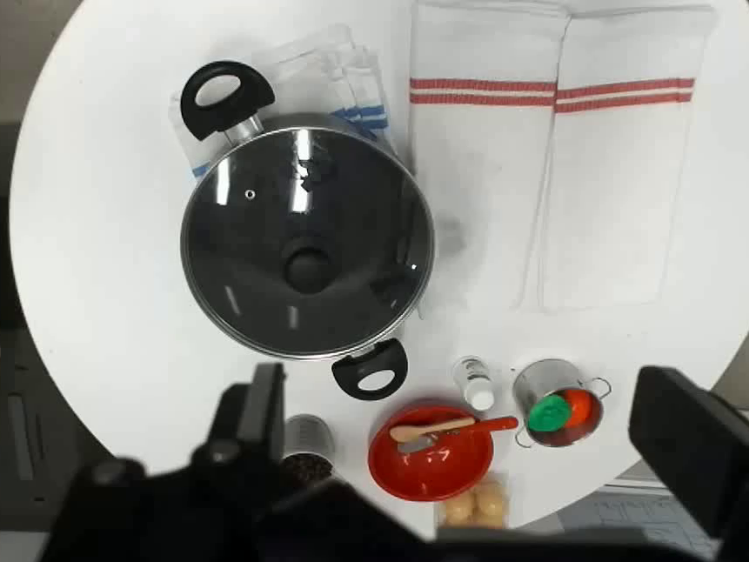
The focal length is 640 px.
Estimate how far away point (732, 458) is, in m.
0.125
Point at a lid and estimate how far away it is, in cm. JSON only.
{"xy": [305, 237], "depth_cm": 59.8}
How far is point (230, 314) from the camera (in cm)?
65.6
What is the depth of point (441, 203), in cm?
71.8
